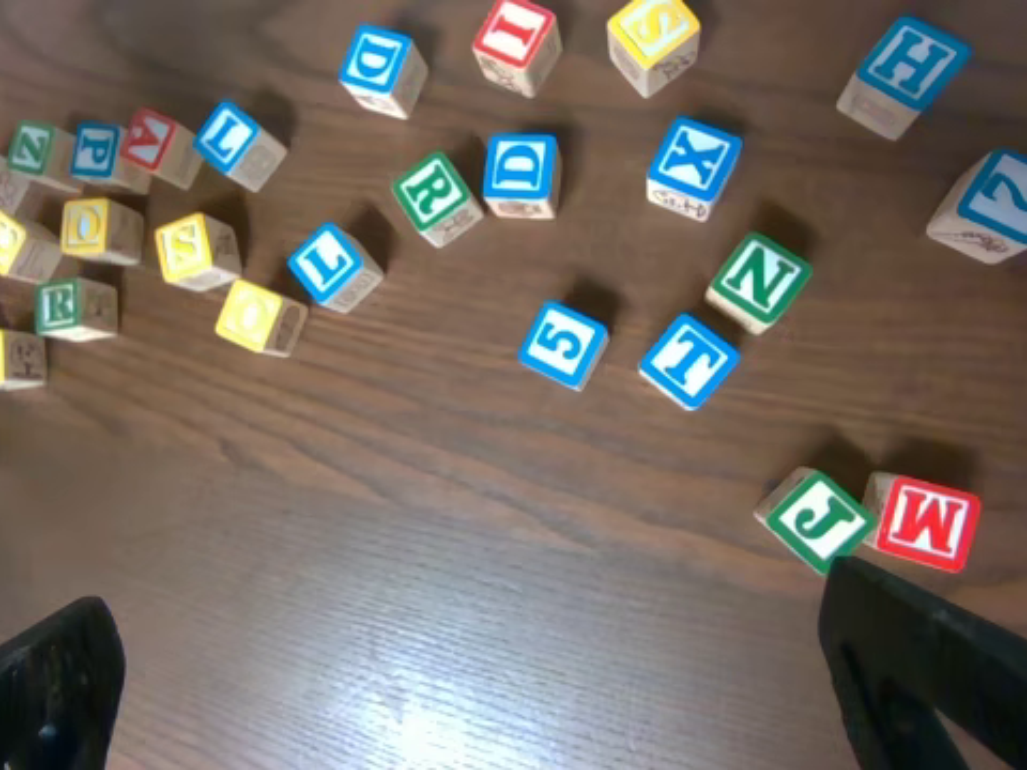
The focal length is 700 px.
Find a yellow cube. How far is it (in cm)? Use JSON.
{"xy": [262, 319], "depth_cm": 34.6}
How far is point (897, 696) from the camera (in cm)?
8.2
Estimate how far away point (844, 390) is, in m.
0.299
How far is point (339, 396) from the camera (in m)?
0.365
